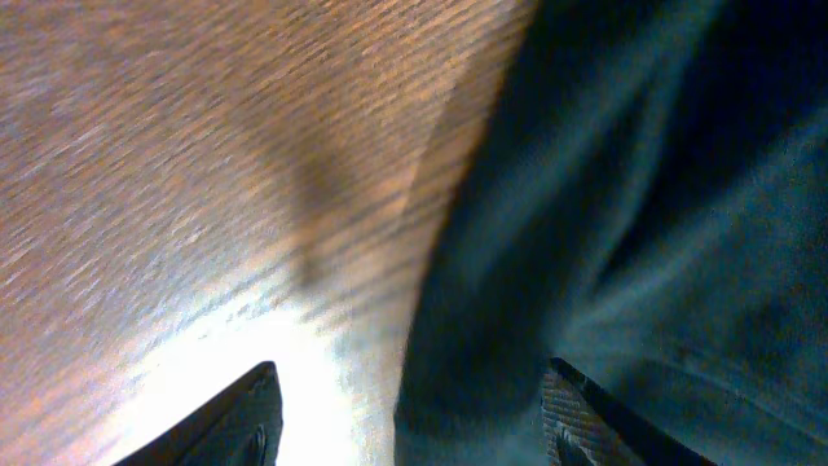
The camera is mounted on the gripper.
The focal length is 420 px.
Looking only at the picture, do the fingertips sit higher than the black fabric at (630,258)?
No.
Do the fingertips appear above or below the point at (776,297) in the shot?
Below.
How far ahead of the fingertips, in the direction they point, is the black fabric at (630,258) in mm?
25 millimeters.
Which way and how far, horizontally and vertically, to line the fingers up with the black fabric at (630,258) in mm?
57 millimeters to the right / 18 millimeters up.
